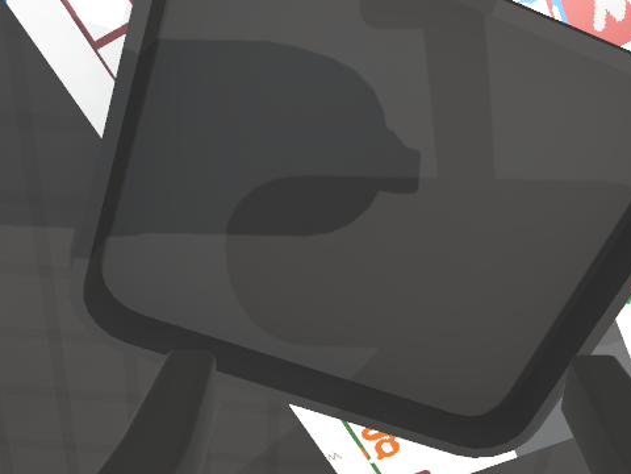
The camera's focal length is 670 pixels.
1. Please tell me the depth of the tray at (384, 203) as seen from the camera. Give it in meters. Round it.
0.22 metres.
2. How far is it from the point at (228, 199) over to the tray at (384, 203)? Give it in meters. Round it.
0.05 metres.
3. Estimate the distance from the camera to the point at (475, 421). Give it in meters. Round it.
0.26 metres.
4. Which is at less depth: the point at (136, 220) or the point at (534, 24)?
The point at (534, 24).
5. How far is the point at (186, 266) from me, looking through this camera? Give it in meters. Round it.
0.24 metres.
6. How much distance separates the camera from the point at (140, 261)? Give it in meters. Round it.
0.24 metres.
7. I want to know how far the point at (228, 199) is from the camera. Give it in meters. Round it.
0.22 metres.
